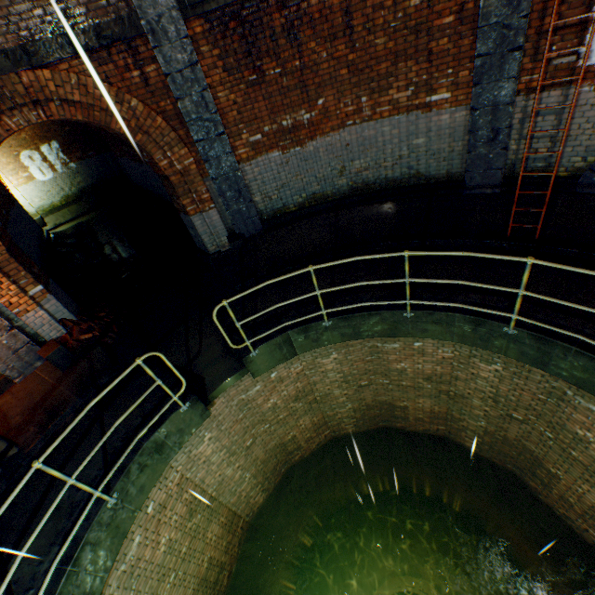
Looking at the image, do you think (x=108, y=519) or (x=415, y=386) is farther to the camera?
(x=415, y=386)

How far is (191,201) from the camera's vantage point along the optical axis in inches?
274

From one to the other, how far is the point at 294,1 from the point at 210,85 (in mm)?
2051

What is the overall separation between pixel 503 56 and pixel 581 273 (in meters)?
3.75

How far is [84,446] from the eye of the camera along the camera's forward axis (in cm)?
475

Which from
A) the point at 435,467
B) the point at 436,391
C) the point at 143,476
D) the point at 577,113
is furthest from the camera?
the point at 435,467

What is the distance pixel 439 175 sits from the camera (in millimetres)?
6656

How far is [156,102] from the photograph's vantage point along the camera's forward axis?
5.76m

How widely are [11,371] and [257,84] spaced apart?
23.9 feet

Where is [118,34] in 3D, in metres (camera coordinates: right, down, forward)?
(-3.03, -4.44, 5.03)

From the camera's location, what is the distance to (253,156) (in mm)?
6773

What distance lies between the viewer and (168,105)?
5.84 metres

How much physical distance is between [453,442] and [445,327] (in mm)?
4829

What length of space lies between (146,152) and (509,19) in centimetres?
679

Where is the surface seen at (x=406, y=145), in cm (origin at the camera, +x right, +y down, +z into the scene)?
(237, -330, 646)

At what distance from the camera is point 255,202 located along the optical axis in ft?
24.2

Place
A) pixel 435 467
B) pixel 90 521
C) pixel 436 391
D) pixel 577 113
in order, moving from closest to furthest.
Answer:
pixel 90 521 < pixel 577 113 < pixel 436 391 < pixel 435 467

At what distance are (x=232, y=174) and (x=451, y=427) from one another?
8.19 m

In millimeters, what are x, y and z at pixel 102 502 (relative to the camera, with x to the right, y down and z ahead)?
(-2610, 2747, 3986)

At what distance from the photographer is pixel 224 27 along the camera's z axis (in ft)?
17.7

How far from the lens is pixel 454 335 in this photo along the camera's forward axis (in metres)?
5.07

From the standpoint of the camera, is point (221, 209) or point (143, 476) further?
point (221, 209)

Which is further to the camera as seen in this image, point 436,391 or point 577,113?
point 436,391
